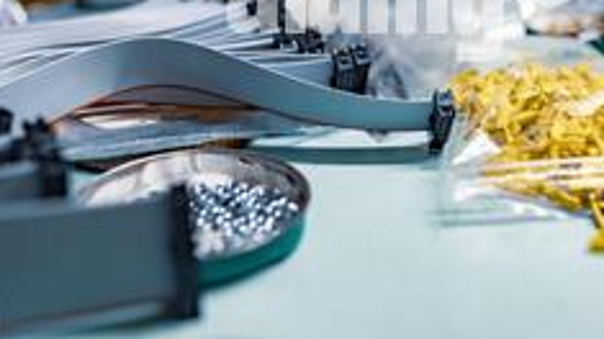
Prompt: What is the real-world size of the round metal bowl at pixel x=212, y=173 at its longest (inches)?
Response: 3.7

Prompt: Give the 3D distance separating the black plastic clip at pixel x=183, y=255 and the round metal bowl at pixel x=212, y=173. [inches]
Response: 3.6

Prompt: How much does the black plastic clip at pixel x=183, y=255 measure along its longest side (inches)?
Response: 1.9

